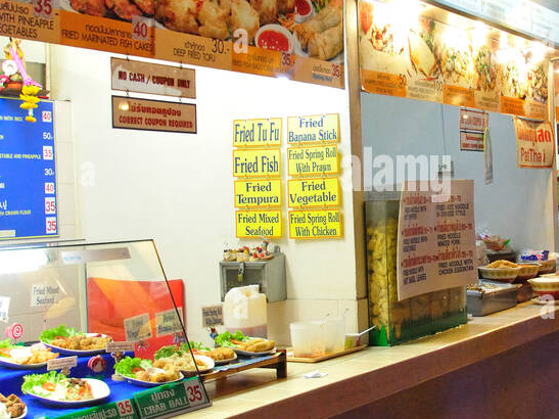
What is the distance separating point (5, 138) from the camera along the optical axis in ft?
20.3

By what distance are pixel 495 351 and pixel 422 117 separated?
3255 mm

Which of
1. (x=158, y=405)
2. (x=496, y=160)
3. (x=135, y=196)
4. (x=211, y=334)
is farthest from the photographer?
(x=496, y=160)

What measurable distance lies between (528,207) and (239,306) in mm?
3484

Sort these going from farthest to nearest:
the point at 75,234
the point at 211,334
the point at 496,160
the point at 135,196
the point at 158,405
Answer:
the point at 496,160, the point at 75,234, the point at 135,196, the point at 211,334, the point at 158,405

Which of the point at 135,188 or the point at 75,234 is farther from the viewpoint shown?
the point at 75,234

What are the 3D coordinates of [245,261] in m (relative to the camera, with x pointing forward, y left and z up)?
(4.71, 0.17, -0.28)

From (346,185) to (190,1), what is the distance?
1.32 metres

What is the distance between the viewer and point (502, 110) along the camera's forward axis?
595 centimetres

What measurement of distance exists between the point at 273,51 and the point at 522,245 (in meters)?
4.37

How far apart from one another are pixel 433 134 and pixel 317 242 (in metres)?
3.51

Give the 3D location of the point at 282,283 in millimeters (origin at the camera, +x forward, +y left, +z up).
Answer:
(4682, -22, -399)

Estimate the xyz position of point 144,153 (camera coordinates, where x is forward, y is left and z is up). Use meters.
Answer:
(5.43, 0.81, 0.34)

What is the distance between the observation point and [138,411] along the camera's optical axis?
121 inches

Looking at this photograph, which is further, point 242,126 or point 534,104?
point 534,104

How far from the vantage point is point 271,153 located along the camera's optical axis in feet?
15.7

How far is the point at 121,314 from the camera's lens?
3514 mm

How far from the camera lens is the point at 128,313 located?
11.5ft

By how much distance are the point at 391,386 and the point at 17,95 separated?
3547mm

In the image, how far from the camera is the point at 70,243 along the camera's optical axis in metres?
3.52

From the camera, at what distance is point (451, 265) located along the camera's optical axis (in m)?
4.85

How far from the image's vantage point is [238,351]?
3.88m
